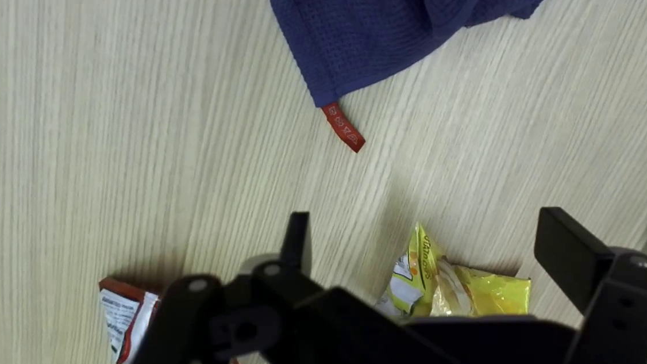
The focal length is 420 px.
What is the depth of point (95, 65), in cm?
29.7
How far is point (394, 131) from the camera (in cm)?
31.0
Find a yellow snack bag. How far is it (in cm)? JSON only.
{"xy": [434, 287], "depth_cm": 28.0}
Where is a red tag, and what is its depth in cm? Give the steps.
Position in the image: (353, 138)
Endpoints: (327, 105), (359, 149)
Size in pixels = √((359 - 327)² + (149 - 105)²) = 54 px
Physical size ≈ 4.0 cm
Depth = focal length · physical size / size in pixels = 420 · 4.0 / 54 = 31.1 cm
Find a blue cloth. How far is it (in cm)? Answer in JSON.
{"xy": [362, 23], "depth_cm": 27.7}
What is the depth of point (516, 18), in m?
0.28
